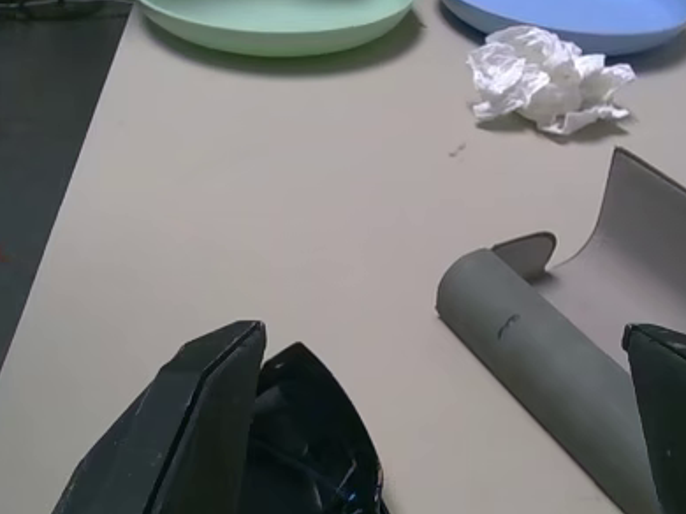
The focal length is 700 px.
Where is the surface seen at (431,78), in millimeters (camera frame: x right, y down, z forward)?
(54, -107, 419)

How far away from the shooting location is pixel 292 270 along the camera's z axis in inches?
10.89

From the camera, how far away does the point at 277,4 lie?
0.487m

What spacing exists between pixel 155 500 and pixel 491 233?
0.798 ft

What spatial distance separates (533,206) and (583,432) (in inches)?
5.43

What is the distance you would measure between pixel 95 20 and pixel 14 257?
1.174m

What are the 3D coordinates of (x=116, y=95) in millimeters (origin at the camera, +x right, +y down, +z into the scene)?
(-119, -85, 375)

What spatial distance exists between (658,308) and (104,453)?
9.43 inches

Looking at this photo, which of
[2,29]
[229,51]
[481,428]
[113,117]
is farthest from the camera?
[2,29]

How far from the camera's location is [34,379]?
225 mm

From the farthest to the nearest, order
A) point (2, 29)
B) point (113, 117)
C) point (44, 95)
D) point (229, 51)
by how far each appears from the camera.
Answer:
point (2, 29) > point (44, 95) > point (229, 51) > point (113, 117)

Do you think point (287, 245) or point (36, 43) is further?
point (36, 43)

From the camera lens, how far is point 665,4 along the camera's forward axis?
1.670ft

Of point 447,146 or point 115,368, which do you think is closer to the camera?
point 115,368

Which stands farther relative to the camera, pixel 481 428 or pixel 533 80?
pixel 533 80

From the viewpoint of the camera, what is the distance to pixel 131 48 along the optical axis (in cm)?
41.9

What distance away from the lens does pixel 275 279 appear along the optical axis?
0.892 ft

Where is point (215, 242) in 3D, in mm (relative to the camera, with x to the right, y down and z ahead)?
(-52, -6, 287)

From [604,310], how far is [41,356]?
8.13 inches

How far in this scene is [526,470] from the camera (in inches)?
8.30

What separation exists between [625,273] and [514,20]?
0.761ft

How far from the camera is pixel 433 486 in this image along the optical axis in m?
0.205

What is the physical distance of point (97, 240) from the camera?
282 millimetres
